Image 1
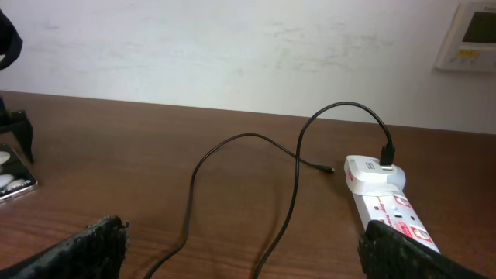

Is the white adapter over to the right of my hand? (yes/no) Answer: yes
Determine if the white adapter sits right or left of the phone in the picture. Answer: right
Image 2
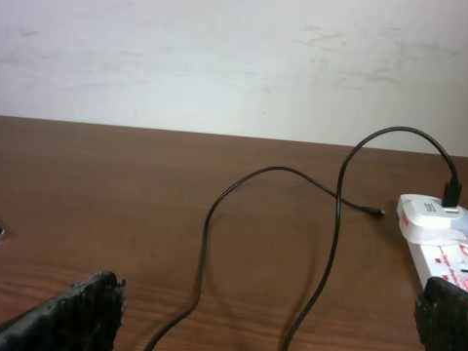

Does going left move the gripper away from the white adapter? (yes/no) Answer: yes
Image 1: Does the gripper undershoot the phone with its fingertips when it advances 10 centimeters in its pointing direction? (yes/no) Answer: yes
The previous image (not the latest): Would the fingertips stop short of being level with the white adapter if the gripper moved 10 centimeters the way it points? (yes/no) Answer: yes
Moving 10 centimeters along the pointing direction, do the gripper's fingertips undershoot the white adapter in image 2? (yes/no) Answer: yes
